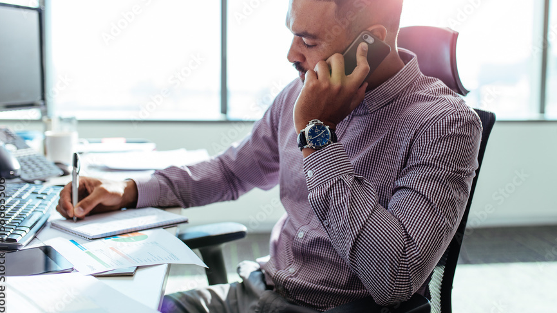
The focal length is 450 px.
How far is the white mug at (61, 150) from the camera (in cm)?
156.8
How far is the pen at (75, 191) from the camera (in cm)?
94.6
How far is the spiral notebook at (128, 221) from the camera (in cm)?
94.6
